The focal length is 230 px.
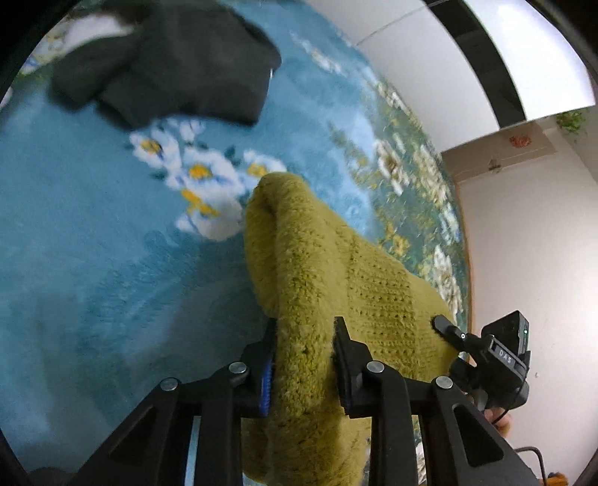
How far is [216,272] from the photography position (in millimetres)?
208

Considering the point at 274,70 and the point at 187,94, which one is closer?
the point at 187,94

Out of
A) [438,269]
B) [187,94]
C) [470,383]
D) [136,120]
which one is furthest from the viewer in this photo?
[438,269]

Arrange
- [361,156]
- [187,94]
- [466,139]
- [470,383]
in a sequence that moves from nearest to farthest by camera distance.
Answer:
1. [187,94]
2. [470,383]
3. [361,156]
4. [466,139]

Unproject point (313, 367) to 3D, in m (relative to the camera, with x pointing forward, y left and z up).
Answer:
(0.093, -0.005, -0.046)

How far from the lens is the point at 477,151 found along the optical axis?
2.125 metres

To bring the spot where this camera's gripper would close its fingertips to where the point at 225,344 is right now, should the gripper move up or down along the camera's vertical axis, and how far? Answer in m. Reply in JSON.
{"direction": "down", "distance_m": 0.042}

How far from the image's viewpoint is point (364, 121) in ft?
1.612

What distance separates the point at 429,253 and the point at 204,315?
1.948ft

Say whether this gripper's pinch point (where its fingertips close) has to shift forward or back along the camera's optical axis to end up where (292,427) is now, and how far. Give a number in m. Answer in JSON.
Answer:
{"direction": "back", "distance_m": 0.051}

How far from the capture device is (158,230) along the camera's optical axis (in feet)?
0.585

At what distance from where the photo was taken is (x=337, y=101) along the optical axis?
43.0 centimetres

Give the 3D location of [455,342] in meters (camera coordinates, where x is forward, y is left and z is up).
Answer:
(0.202, -0.170, -0.088)

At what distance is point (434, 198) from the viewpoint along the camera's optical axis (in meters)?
0.738

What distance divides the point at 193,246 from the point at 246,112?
183mm

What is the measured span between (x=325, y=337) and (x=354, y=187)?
33.8 centimetres

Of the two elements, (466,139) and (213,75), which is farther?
(466,139)

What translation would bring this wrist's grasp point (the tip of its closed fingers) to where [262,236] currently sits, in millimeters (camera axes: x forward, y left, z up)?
(33, 28, 54)

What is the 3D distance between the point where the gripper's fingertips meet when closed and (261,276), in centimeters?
4.2

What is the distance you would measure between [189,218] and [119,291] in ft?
0.314

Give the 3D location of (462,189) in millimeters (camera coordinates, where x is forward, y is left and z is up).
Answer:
(2284, -2041, 928)

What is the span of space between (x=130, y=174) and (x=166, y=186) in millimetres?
42

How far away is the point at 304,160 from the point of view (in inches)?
12.49

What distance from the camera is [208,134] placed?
0.225 metres

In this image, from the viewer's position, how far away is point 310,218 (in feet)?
0.496

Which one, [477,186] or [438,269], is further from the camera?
[477,186]

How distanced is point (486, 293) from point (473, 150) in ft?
6.251
